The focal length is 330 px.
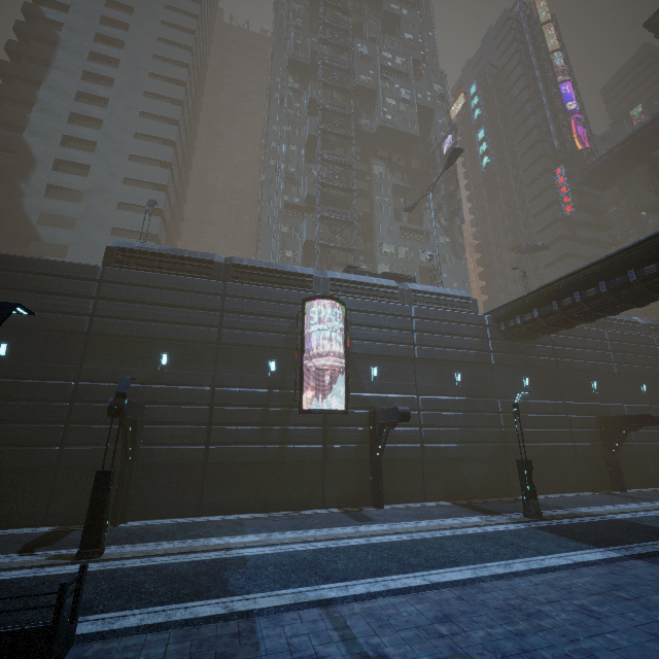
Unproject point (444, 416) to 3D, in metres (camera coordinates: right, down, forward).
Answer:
(7.10, 5.38, 20.39)

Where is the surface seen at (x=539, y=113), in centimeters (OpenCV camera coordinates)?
(3452, -3554, 5428)

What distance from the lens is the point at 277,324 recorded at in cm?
1891

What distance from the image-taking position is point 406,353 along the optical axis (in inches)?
822

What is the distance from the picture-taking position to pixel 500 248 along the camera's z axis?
5906cm

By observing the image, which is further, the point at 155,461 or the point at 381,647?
the point at 155,461

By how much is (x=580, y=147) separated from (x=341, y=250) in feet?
156

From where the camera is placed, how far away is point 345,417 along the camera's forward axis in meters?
18.5

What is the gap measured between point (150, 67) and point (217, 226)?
33.6 m

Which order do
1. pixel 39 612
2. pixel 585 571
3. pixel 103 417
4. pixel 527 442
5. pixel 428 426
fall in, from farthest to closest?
1. pixel 527 442
2. pixel 428 426
3. pixel 103 417
4. pixel 585 571
5. pixel 39 612

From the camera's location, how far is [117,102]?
3572 cm

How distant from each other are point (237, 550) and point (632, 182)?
70.7m

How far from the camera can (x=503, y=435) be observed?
21.4 m

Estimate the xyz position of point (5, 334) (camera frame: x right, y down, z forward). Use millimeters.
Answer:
(-14850, 212, 15109)

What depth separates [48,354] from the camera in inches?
605

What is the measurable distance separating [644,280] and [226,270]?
21.3 meters

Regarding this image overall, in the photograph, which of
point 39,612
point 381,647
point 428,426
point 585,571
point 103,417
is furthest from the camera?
point 428,426

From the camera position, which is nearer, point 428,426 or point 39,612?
point 39,612

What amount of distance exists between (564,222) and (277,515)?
5782 cm

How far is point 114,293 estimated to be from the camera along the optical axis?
16797mm

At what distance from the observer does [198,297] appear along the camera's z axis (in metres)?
18.0

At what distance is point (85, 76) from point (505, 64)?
6936 cm

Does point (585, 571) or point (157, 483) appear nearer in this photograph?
point (585, 571)
